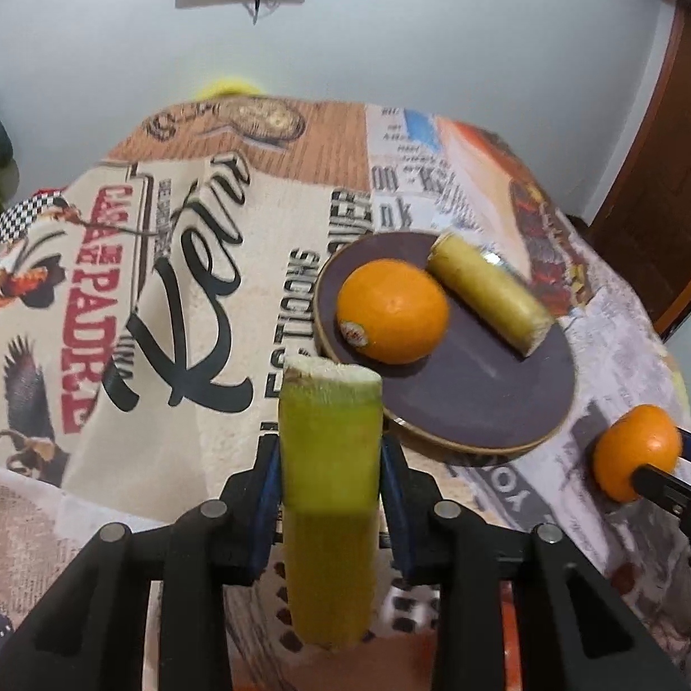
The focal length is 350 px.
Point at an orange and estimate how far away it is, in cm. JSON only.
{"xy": [392, 315], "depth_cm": 17.2}
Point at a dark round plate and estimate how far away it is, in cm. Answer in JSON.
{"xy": [473, 396], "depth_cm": 19.8}
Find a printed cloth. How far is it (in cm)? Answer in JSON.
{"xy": [71, 385], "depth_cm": 16.1}
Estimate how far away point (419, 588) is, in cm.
13.0
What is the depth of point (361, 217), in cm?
30.6
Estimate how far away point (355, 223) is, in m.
0.299
